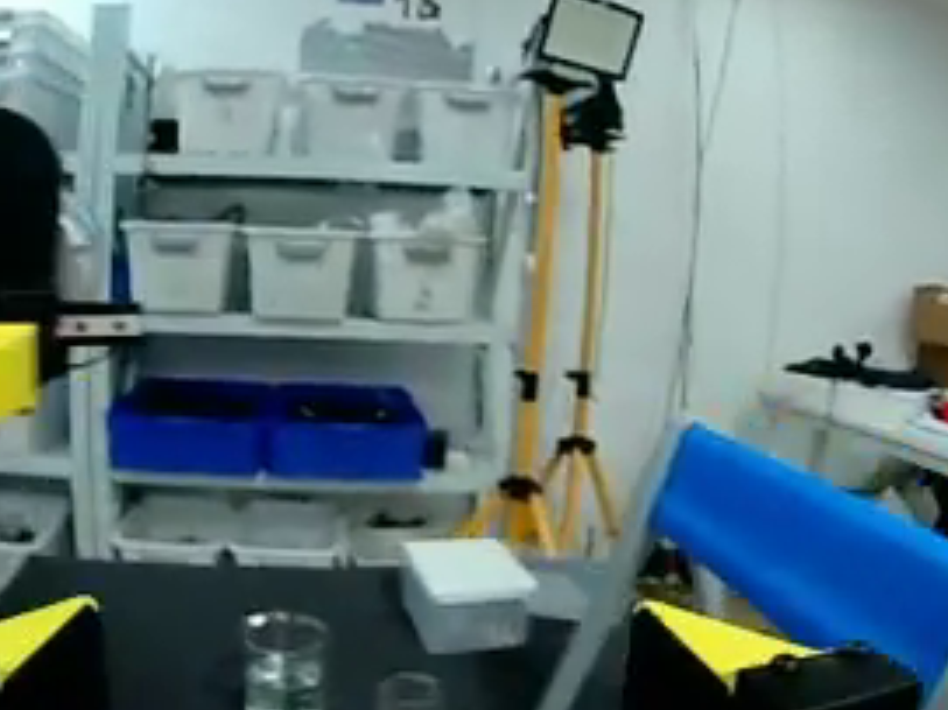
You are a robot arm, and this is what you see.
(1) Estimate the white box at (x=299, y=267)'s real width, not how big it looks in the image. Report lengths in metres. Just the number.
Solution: 0.26
